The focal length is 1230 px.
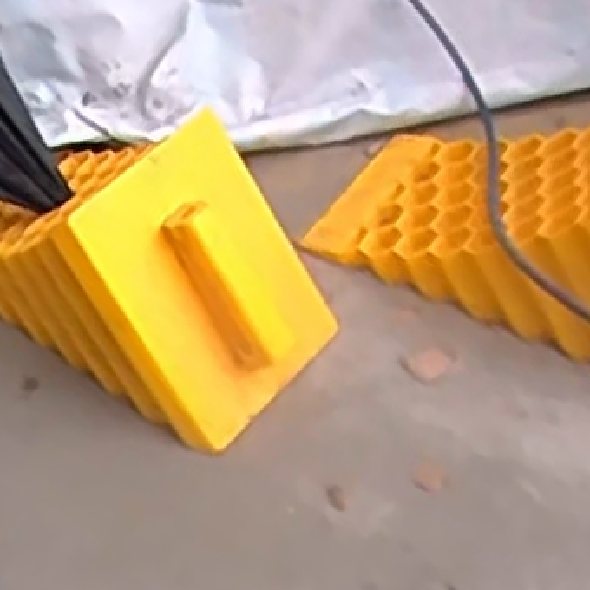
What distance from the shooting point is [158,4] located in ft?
4.41

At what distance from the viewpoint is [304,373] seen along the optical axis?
3.678 ft

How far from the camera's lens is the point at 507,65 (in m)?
1.37

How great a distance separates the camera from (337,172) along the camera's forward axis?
1316 mm

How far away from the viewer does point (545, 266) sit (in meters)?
1.05

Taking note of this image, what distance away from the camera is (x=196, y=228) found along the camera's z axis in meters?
1.03

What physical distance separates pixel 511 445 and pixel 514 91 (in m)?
0.45

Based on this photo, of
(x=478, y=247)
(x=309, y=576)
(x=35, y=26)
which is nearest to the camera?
(x=309, y=576)

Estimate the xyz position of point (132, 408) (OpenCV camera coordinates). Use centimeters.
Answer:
(-14.3, 9.9, 109.9)

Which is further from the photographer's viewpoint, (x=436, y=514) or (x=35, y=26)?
(x=35, y=26)

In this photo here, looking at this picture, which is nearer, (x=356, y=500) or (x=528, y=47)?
(x=356, y=500)

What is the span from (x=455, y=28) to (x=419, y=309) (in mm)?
374

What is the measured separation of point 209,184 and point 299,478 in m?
0.26

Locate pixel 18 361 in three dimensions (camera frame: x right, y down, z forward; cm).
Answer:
(-26.0, 6.2, 116.3)

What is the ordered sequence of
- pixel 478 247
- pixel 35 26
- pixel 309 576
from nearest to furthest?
pixel 309 576, pixel 478 247, pixel 35 26

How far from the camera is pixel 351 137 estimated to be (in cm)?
132.7

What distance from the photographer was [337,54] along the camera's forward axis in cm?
138.8

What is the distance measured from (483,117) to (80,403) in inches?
21.29

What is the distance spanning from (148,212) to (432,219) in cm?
30.8

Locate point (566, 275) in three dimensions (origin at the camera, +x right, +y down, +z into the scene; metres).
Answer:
(0.227, -0.017, 1.039)

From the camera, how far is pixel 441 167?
1272mm

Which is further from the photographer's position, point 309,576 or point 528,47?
point 528,47

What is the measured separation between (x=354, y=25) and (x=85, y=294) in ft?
1.70
